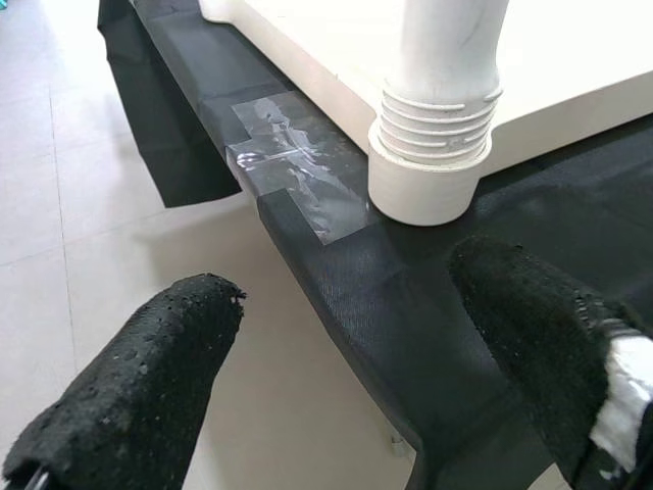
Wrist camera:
Quick check: how far is the socket at pixel [422, 195] from point [462, 62] in millimetres? Tell me briefly. Answer: About 57 mm, straight-line.
Compare the depth of the socket at pixel [422, 195] and point [555, 145]; which is closer to the camera? Tell me briefly. Answer: The socket at pixel [422, 195], I think.
Estimate the distance between the camera and point [462, 62]. (in millimetres) Answer in a sentence. Answer: I'd say 146 mm.
which one is more distant point [401, 98] or point [74, 323]
Answer in a sentence. Answer: Point [74, 323], it's more distant.
Point [464, 119] from point [501, 347], distance in millimetres? Tell me briefly. Answer: About 102 mm apart.
Find the real distance, not the image one, between point [555, 145] and point [74, 323]. (in millimetres) Tell me briefly. Answer: Best guess: 1141 mm.
Please identify which of point [464, 119] and point [501, 347] is nearest the camera. Tell me briefly. Answer: Point [501, 347], by the look of it.
